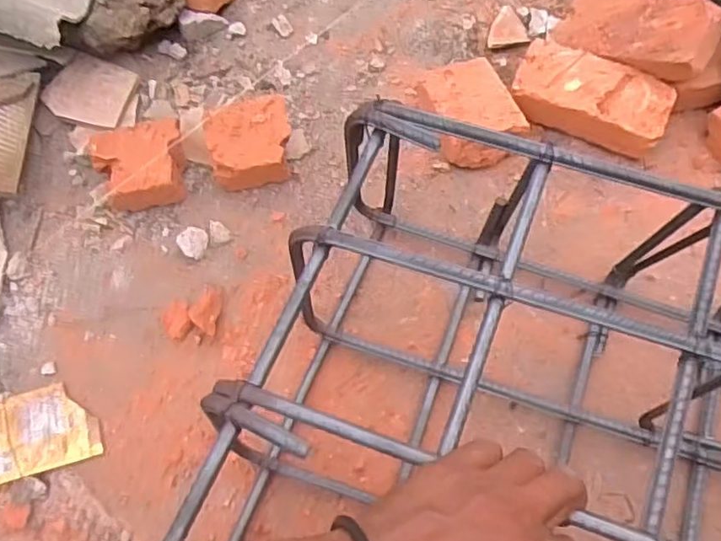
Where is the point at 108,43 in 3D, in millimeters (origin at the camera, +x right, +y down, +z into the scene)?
(-271, -244, 673)

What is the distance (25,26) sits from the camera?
60.3cm

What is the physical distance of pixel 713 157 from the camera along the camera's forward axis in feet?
2.231

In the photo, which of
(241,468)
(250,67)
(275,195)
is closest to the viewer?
(241,468)

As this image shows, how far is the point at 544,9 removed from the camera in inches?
29.50

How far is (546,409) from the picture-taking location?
56.2cm

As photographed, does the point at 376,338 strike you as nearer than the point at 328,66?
Yes

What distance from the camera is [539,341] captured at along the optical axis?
1.898ft

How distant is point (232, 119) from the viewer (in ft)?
2.051

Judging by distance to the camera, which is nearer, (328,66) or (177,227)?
(177,227)

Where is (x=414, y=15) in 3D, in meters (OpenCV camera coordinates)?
(0.064, -0.303, 0.751)

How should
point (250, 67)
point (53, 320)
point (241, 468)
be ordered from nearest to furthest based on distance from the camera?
point (241, 468) → point (53, 320) → point (250, 67)

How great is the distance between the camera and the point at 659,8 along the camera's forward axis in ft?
2.102

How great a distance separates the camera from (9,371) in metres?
0.556

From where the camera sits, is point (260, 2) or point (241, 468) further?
point (260, 2)

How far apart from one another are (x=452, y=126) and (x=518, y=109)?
22.9 cm

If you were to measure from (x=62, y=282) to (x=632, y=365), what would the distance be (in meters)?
0.538

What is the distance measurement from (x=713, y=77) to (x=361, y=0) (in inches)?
15.77

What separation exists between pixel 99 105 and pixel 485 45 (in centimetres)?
43.2

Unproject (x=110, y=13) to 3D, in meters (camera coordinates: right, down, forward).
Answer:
(-0.258, -0.266, 0.648)

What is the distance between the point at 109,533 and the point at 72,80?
458 mm

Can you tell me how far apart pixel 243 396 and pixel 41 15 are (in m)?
0.479

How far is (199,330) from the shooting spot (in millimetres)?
576
